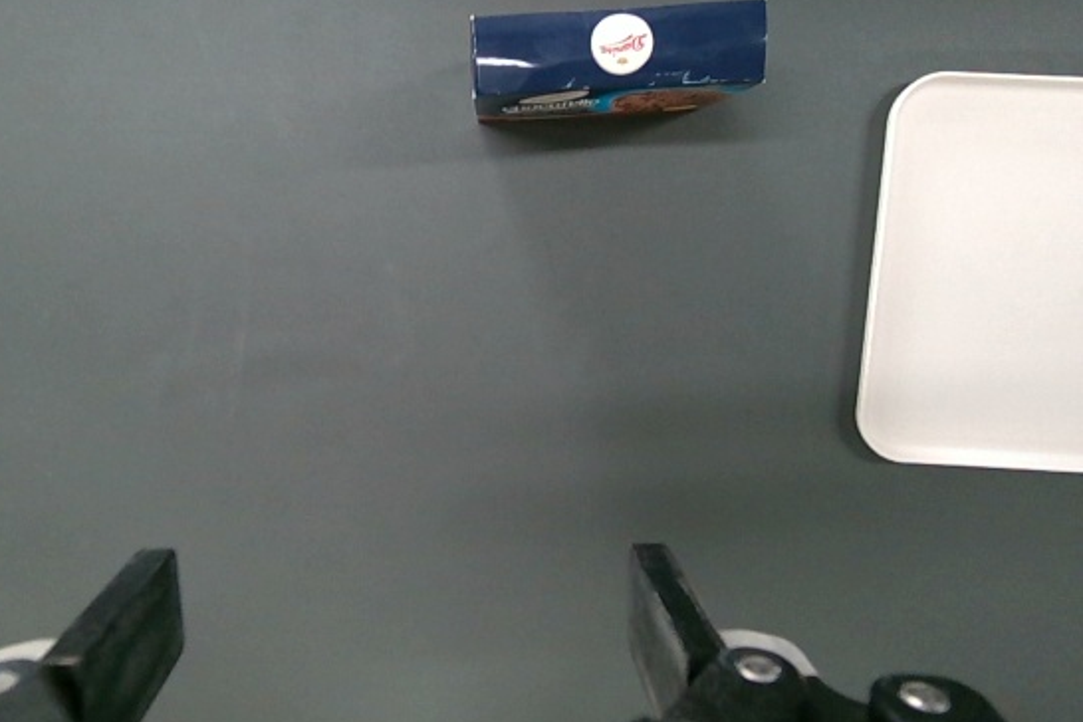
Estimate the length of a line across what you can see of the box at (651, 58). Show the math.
True span ≈ 14.9 cm
Opposite edges: (472, 70), (765, 52)
Span in pixels = √((765 - 472)² + (70 - 52)²) = 294 px
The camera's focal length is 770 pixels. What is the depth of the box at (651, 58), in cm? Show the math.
Depth = focal length × true span / span in pixels = 770 × 14.9 / 294 = 39.0 cm
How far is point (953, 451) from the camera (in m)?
0.523
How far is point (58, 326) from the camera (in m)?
0.523
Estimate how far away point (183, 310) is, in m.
0.521
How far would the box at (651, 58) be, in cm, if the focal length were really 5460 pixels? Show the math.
Depth = focal length × true span / span in pixels = 5460 × 14.9 / 294 = 276.7 cm
